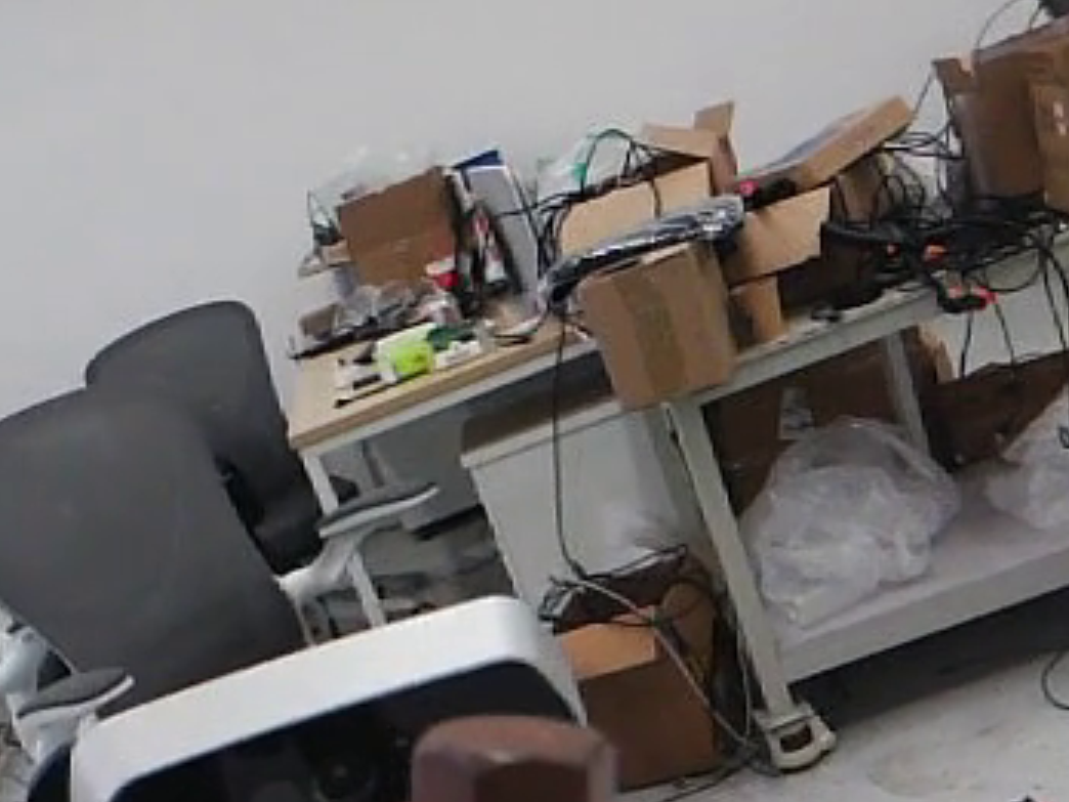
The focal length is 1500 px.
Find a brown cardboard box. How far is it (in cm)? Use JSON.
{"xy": [397, 231], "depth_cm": 355.5}
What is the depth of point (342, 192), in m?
3.691
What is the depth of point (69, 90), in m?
3.564
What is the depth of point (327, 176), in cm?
369.4
